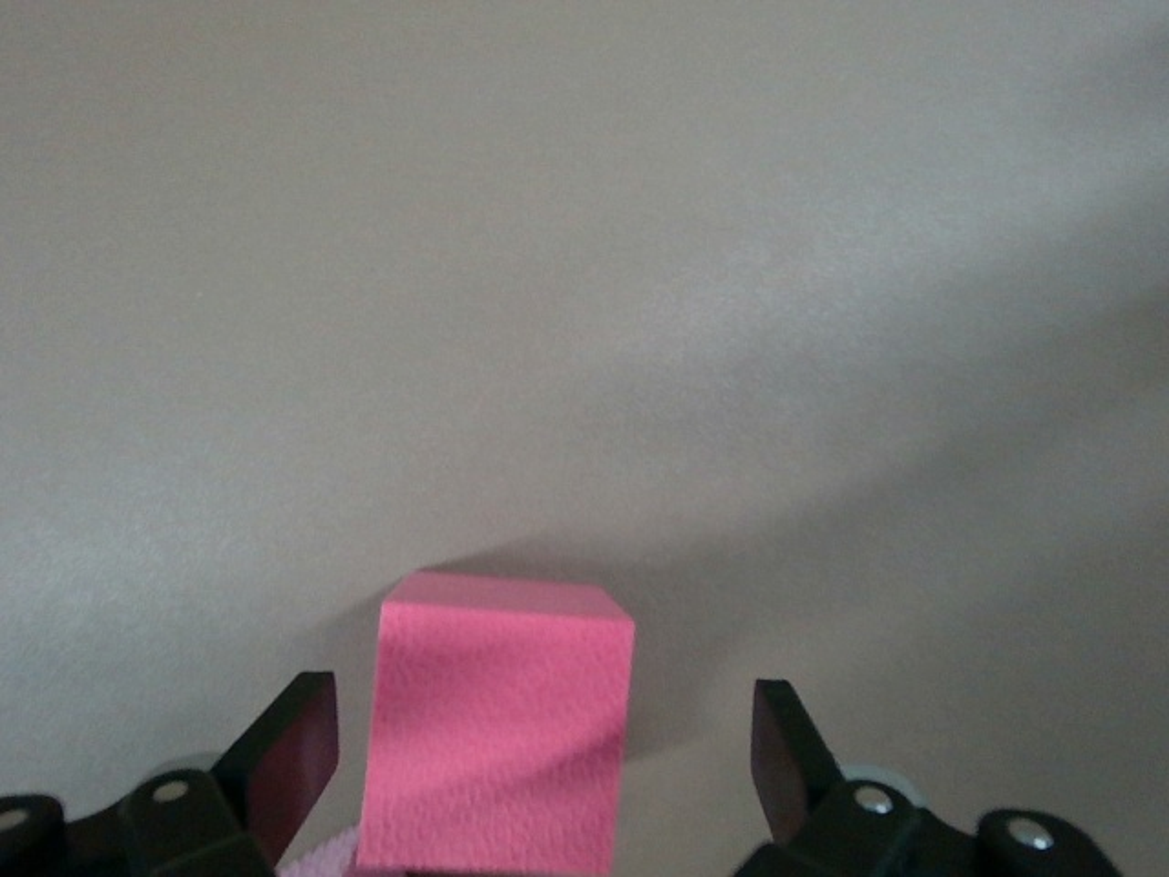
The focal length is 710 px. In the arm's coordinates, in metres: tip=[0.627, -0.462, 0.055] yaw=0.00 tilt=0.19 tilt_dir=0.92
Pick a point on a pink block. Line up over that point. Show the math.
Pink block: pixel (501, 686)
Going straight down, the gripper lands at: (545, 714)
Error right in the picture ≈ -0.010 m
Error up in the picture ≈ 0.008 m
Picture right, in the arm's axes = (cos(yaw), sin(yaw)) = (cos(0.00), sin(0.00)) = (1.000, 0.000)
Picture up, in the arm's axes = (-sin(yaw), cos(yaw)) = (0.000, 1.000)
Move = error right · picture right + error up · picture up = -0.010 · (1.000, 0.000) + 0.008 · (0.000, 1.000) = (-0.010, 0.008) m
Goal = tip + move = (0.627, -0.462) + (-0.010, 0.008) = (0.617, -0.454) m
Length of the move = √((-0.010)² + 0.008²) = 0.013 m
Lined up to begin with (within 0.02 m)? 0.013 < 0.02, so yes
